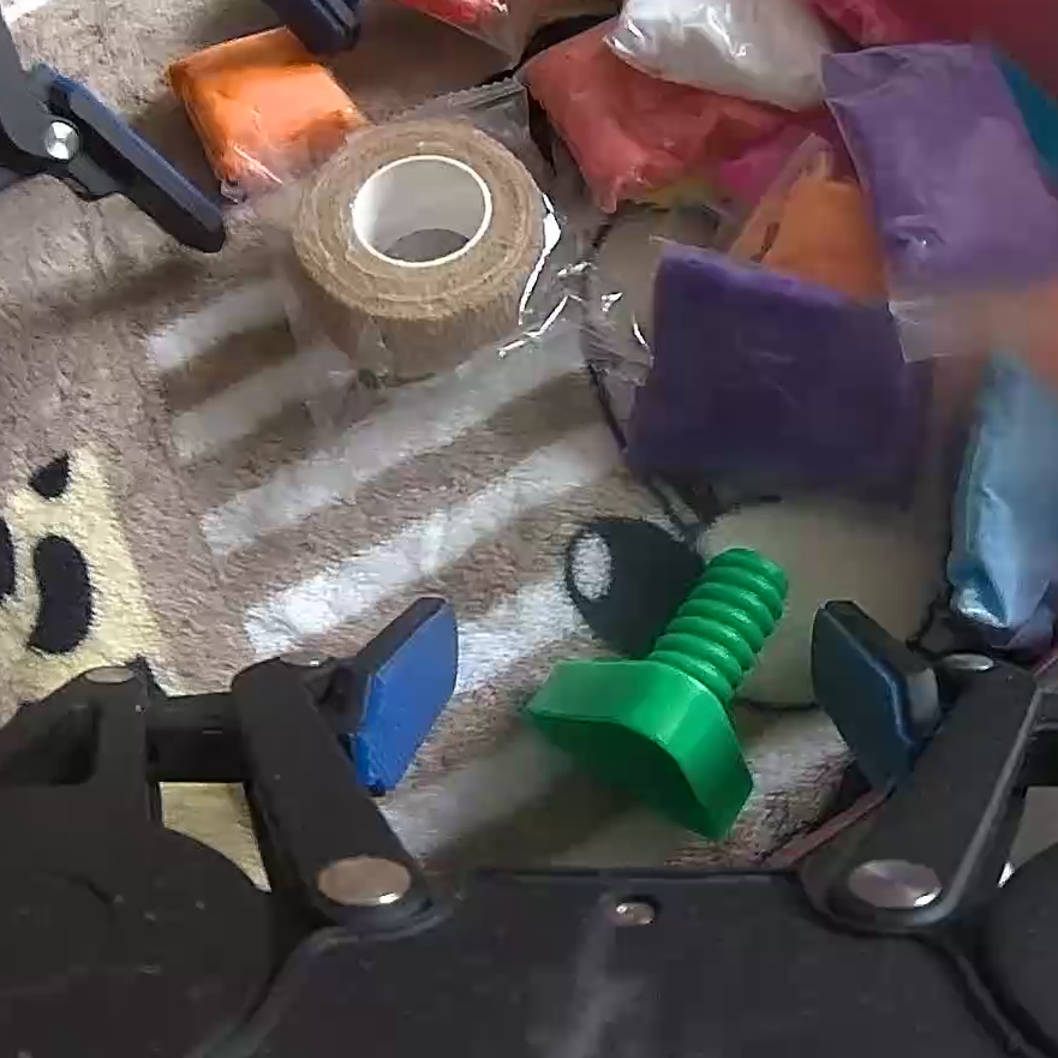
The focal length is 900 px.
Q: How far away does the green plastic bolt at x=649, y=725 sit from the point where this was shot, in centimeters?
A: 12.8 cm.
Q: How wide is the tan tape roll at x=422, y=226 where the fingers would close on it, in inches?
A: 2.0 in.
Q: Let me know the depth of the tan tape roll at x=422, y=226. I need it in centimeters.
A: 18.3 cm.
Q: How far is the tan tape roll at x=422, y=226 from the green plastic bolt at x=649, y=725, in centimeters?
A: 11.3 cm.
